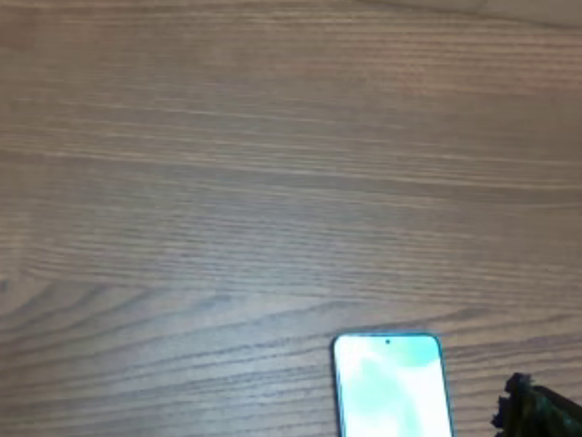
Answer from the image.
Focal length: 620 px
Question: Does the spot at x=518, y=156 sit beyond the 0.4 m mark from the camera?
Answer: yep

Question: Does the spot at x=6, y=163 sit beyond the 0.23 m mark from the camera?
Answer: yep

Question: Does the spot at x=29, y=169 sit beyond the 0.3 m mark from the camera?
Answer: yep

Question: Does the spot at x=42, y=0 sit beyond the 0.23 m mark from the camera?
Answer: yep

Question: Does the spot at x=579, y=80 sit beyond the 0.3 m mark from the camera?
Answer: yep

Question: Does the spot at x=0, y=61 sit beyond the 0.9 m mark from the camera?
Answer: nope

